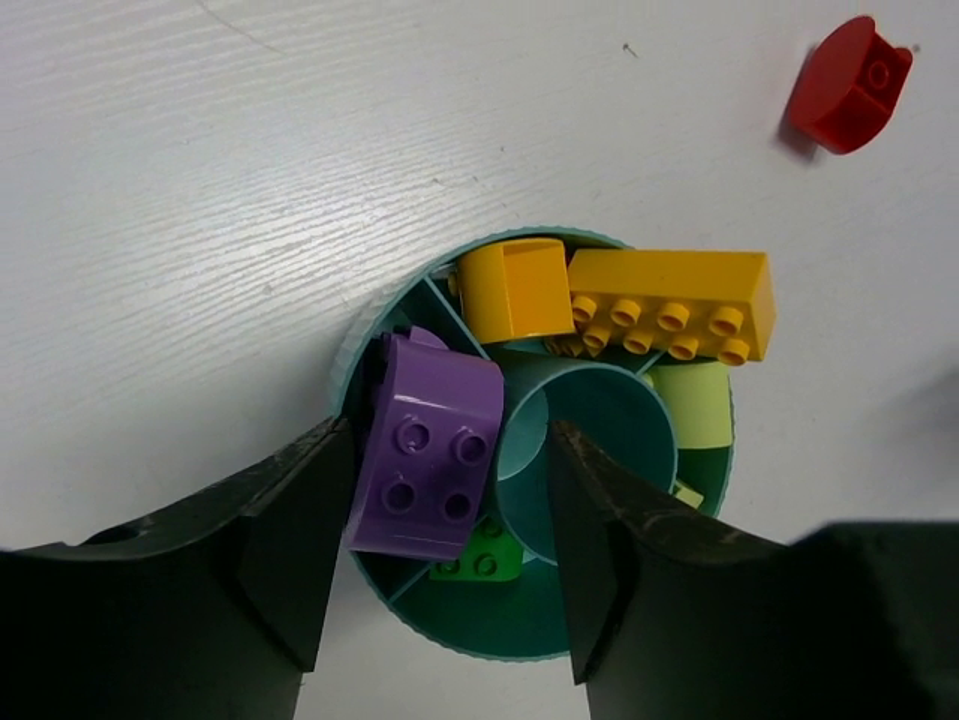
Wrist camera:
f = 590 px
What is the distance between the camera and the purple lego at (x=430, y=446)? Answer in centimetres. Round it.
16
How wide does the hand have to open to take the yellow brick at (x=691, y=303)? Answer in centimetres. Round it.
3
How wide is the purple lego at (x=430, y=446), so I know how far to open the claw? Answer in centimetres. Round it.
3
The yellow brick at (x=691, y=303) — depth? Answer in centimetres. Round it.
18
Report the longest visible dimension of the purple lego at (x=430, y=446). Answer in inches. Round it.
2
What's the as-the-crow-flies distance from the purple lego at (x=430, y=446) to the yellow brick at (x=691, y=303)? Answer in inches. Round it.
4
